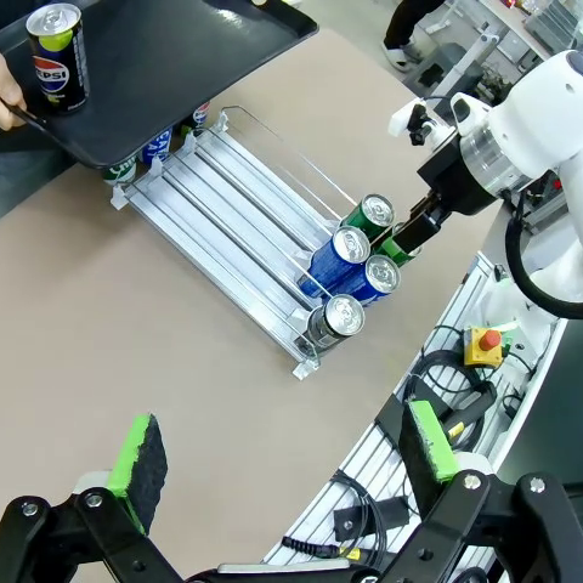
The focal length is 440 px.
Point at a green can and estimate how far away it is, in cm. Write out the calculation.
Pixel: (372, 215)
Endpoints: (357, 205), (384, 231)
Apparent size = √((384 - 357)² + (231 - 205)²) = 37 px
Real size ≈ 5.0 cm
Distance from the camera = focal length · real size / apparent size = 440 · 5.0 / 37 = 59.5 cm
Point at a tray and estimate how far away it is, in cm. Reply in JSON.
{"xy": [160, 55], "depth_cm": 50.7}
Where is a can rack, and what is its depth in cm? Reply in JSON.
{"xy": [242, 203], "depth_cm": 67.4}
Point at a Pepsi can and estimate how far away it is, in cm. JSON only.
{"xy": [56, 35], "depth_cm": 34.5}
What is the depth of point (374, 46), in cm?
239.3
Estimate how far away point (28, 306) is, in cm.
54.2
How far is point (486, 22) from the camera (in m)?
2.73
